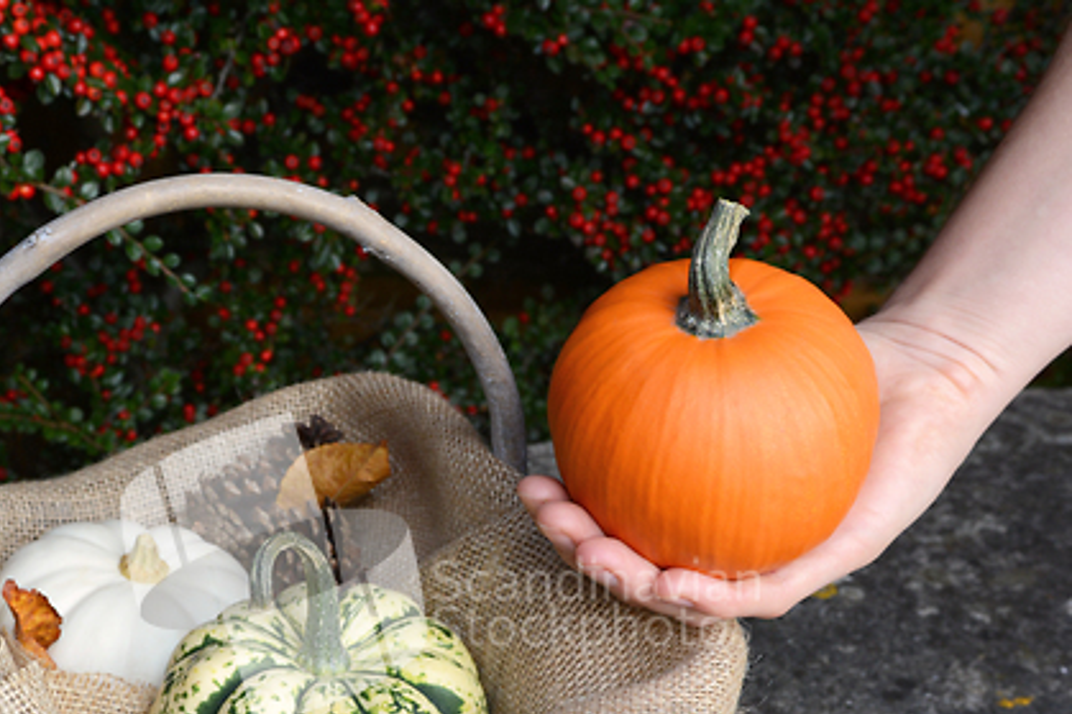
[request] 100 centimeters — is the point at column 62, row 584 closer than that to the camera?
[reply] yes
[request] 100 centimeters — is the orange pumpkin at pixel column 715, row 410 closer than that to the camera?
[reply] yes
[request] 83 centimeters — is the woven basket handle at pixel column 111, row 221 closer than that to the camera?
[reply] yes
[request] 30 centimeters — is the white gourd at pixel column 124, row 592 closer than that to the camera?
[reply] no
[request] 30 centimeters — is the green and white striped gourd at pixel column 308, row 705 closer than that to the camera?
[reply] no
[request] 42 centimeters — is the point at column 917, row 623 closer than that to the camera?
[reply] no
